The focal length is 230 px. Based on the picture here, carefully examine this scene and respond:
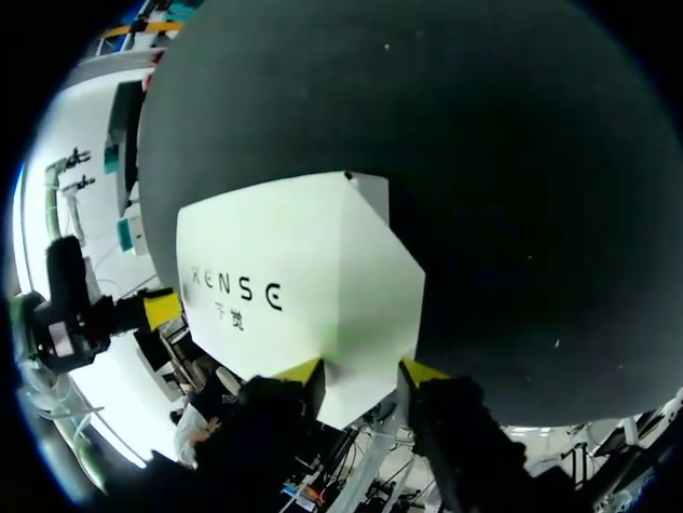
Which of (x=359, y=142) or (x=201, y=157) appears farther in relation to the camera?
(x=201, y=157)

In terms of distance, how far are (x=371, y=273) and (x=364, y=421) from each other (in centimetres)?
121.1

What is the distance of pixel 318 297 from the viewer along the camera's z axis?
4.01 inches

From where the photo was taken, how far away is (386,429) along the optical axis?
78.6 centimetres

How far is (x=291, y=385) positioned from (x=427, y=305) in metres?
0.090

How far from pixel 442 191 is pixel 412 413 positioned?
0.104 m

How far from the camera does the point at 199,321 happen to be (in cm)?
18.1

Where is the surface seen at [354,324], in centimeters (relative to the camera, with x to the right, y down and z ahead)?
(0.6, 3.1, 9.9)

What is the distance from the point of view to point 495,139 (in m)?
0.081

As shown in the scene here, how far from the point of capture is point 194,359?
1.929 metres

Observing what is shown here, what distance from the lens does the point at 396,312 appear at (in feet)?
0.334

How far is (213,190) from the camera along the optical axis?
209 millimetres

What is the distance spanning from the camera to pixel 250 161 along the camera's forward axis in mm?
167

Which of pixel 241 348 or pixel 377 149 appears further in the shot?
pixel 241 348

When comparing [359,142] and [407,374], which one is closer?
[407,374]

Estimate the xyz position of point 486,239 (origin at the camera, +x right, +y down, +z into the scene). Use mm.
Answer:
(74, -10, 99)

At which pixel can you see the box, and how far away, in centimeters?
(288, 288), 11.1 centimeters

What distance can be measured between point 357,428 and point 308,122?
4.386ft
